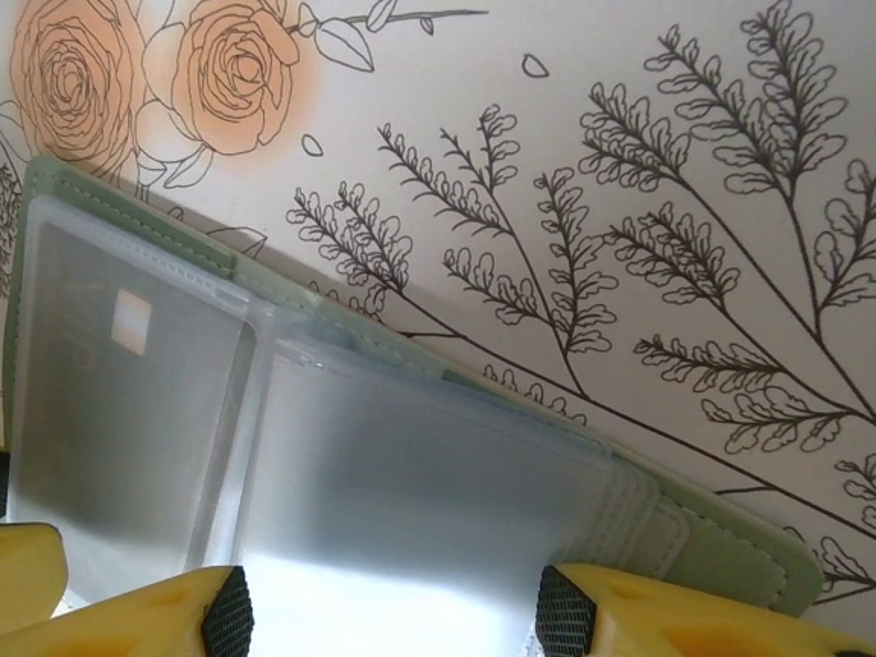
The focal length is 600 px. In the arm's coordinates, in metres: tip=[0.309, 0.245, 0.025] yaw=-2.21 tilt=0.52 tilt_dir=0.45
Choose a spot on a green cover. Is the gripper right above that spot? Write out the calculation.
Green cover: pixel (735, 555)
Spot straight below the gripper: (419, 569)
Error right in the picture: about 0.045 m
Error up in the picture: about 0.010 m
Picture right, in the arm's axes = (cos(yaw), sin(yaw)) = (cos(-2.21), sin(-2.21)) = (-0.597, -0.803)
Picture up, in the arm's axes = (-sin(yaw), cos(yaw)) = (0.803, -0.597)
Move = error right * picture right + error up * picture up = 0.045 * (-0.597, -0.803) + 0.010 * (0.803, -0.597) = (-0.019, -0.042) m
Goal = tip + move = (0.309, 0.245) + (-0.019, -0.042) = (0.290, 0.203) m
Length of the move = sqrt((-0.019)^2 + (-0.042)^2) = 0.046 m
Lined up (within 0.02 m)? 0.046 >= 0.02, so no
